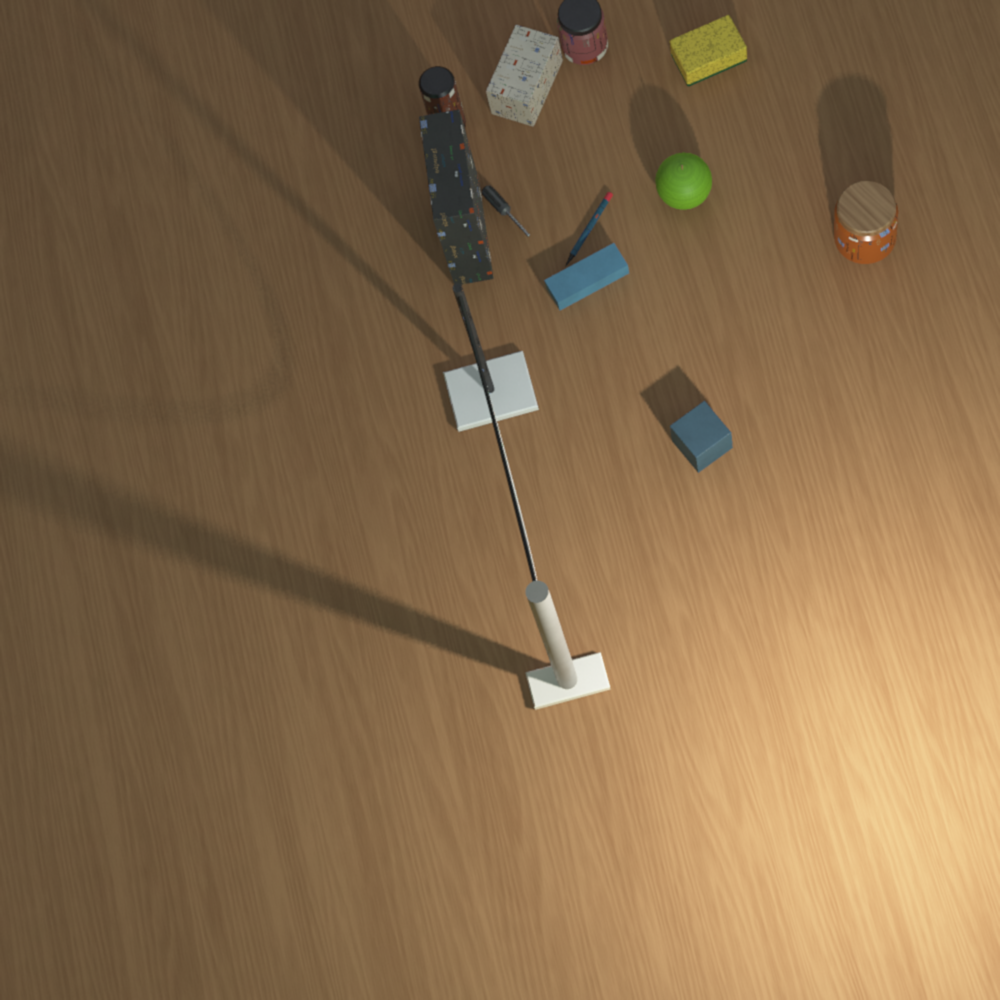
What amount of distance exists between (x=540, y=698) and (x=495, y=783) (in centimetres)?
13.0

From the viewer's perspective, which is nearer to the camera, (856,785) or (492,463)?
(856,785)

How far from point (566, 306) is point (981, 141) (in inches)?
25.48

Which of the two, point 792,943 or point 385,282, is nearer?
point 792,943

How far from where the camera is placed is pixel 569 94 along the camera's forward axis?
368.2 cm

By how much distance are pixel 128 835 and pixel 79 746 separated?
0.487 feet

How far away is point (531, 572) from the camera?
118.93 inches

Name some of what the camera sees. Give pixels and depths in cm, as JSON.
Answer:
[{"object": "pen", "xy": [589, 226], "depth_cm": 359.3}, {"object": "sponge", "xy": [708, 50], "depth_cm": 363.3}]

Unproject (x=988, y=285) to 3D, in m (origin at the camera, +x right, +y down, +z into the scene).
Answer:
(0.692, -0.304, 3.497)

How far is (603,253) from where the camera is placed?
11.665ft

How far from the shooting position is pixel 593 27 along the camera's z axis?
360.8 centimetres

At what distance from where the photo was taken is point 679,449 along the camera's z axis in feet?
11.360

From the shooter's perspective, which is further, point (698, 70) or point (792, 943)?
point (698, 70)

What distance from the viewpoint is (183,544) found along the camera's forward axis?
11.515 feet

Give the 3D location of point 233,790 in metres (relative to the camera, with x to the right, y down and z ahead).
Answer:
(-0.364, 0.397, 3.377)

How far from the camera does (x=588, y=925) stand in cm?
325.6

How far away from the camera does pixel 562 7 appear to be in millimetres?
3622

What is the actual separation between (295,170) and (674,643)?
93.4 cm
